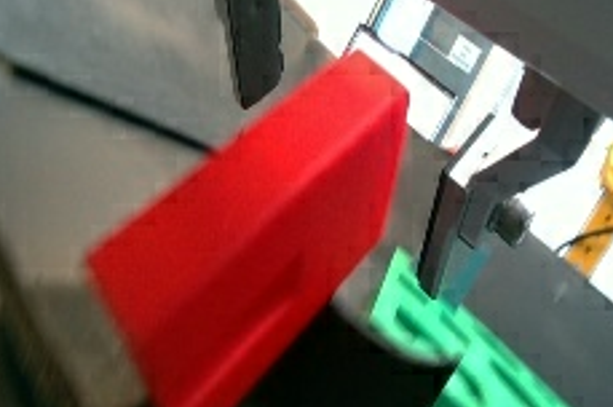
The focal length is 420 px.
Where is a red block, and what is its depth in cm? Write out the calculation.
Location: (207, 287)
Edge pixels: (135, 359), (402, 92)
Apparent size = √((402 − 135)² + (359 − 92)²) = 378 px
Physical size ≈ 9.5 cm
Distance from the camera = focal length × physical size ÷ apparent size = 420 × 9.5 ÷ 378 = 10.6 cm
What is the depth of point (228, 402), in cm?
14.1
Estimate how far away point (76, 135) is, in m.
0.265
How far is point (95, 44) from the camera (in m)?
0.316
